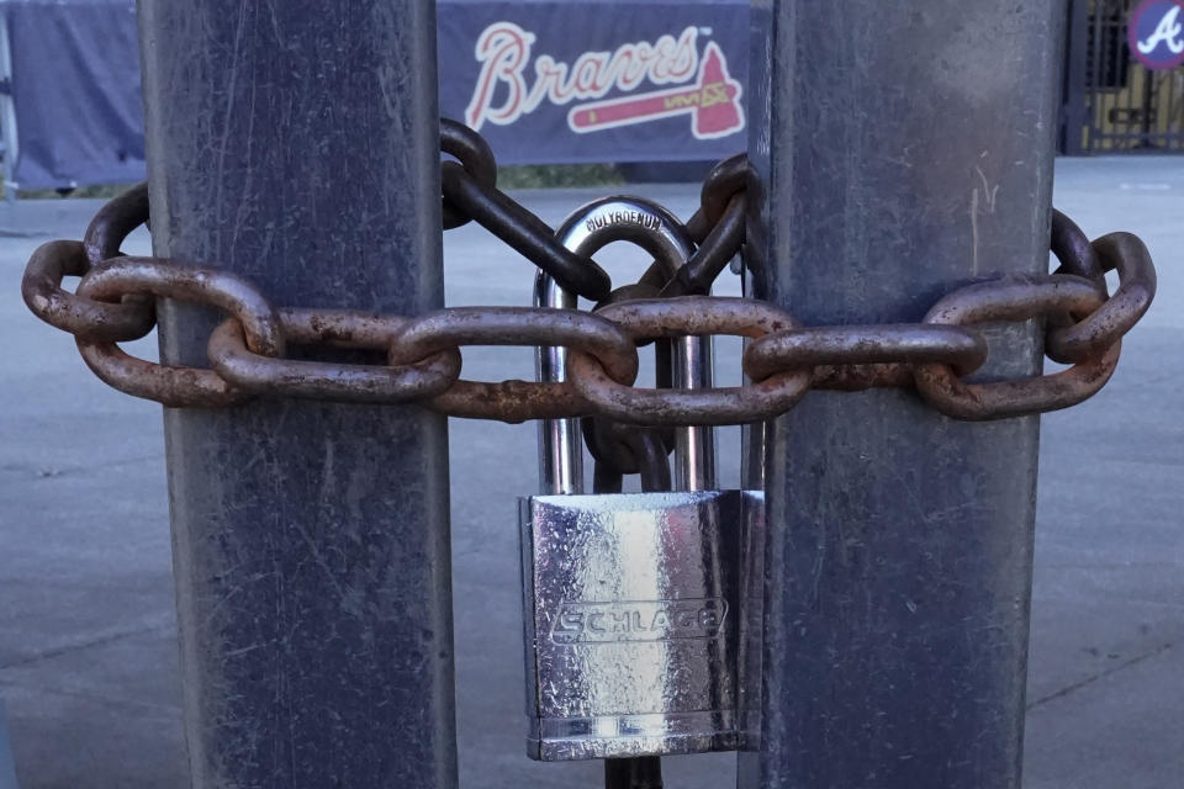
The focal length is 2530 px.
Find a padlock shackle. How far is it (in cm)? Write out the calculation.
Location: (685, 356)
Edges: (581, 492), (620, 196)
Apparent span = √((620 - 581)² + (492 - 196)²) = 299 px
Actual span ≈ 7.2 cm
Depth = focal length · actual span / apparent span = 2530 · 7.2 / 299 = 60.9 cm
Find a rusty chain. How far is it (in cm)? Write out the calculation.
Location: (592, 337)
Edges: (22, 294), (1127, 328)
Apparent span = √((1127 - 22)² + (328 - 294)²) = 1106 px
Actual span ≈ 21.6 cm
Depth = focal length · actual span / apparent span = 2530 · 21.6 / 1106 = 49.4 cm
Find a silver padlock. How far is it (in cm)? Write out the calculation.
Location: (633, 568)
Edges: (628, 199), (638, 751)
Apparent span = √((638 - 628)² + (751 - 199)²) = 552 px
Actual span ≈ 12.3 cm
Depth = focal length · actual span / apparent span = 2530 · 12.3 / 552 = 56.4 cm
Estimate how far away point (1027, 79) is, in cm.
49.8
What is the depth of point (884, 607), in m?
0.509
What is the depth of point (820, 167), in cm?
49.6
